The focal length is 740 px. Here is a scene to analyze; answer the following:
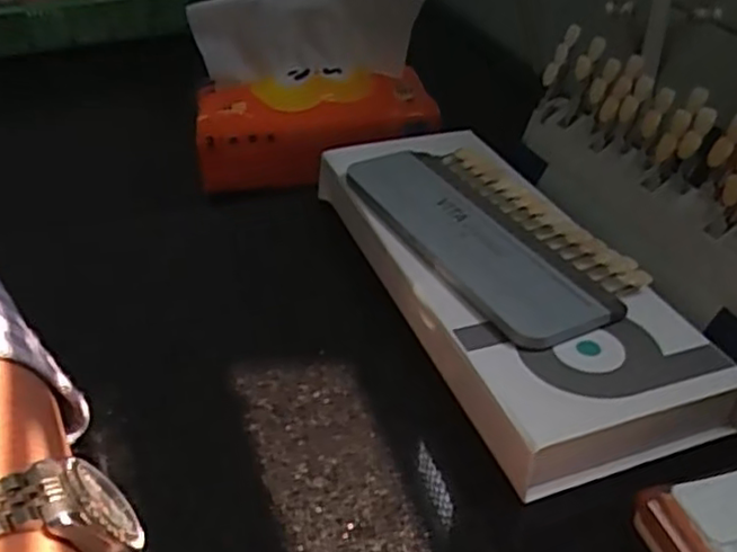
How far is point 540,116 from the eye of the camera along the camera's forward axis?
37.7 cm

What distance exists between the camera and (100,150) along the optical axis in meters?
0.872

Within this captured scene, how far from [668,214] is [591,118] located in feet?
0.227

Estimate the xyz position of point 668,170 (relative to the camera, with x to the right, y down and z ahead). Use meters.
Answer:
(0.124, -0.044, 0.306)

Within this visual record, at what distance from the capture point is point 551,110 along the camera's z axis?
0.373 meters

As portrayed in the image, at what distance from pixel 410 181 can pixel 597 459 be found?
16.0cm

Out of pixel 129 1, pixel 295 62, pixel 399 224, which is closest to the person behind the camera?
pixel 399 224

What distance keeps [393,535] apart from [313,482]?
33 mm

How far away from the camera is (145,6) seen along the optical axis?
789 mm

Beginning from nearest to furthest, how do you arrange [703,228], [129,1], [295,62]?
[703,228] < [295,62] < [129,1]

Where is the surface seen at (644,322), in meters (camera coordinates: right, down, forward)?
(0.103, 0.018, 0.276)

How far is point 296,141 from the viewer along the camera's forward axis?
526mm

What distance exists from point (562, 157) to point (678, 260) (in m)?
0.092

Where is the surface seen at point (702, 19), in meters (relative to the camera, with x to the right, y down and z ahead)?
(0.165, -0.127, 0.364)

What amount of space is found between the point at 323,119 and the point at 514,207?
0.228 metres

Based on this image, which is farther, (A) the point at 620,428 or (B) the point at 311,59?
(B) the point at 311,59

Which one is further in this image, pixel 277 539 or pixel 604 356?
pixel 604 356

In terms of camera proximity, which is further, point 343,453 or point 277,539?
point 343,453

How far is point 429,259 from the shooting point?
0.997 ft

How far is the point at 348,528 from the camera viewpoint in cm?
23.5

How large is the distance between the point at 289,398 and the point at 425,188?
0.122 metres

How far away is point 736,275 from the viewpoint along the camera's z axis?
10.73 inches

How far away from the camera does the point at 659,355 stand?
26.1 cm
